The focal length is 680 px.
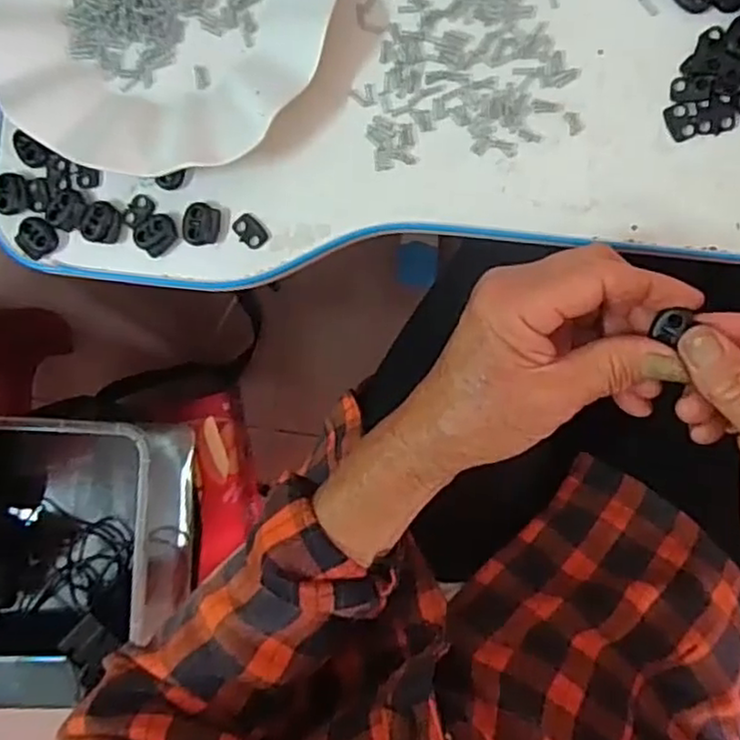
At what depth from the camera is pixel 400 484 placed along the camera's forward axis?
12.83 inches

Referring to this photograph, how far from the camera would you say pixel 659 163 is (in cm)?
31.8

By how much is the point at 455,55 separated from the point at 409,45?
0.081 ft

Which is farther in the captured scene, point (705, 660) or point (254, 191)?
point (705, 660)

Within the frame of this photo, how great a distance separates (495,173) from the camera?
331 mm

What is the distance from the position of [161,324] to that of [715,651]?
971mm

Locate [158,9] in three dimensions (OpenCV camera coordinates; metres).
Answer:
(-0.110, -0.189, 0.348)

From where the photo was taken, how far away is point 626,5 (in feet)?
1.02

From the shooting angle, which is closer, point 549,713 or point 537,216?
point 537,216

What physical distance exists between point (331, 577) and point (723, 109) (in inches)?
11.64

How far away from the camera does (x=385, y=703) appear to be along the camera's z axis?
34.3 centimetres

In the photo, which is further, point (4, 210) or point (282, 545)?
point (4, 210)

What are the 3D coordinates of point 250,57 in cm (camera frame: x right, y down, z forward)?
(-6.1, -16.0, 34.0)

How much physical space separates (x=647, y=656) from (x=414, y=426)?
0.22 meters

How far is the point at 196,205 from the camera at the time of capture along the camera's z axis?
356mm

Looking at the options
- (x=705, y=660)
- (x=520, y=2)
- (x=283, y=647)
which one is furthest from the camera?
(x=705, y=660)

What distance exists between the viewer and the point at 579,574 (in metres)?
0.43

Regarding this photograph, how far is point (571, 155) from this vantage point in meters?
0.33

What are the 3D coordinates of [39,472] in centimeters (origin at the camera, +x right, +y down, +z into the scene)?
(-33.1, 9.9, 74.5)

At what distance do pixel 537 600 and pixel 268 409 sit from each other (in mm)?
738

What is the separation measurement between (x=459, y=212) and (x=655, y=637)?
11.02 inches

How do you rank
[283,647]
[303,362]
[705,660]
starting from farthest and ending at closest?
[303,362], [705,660], [283,647]

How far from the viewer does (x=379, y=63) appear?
33.6 cm
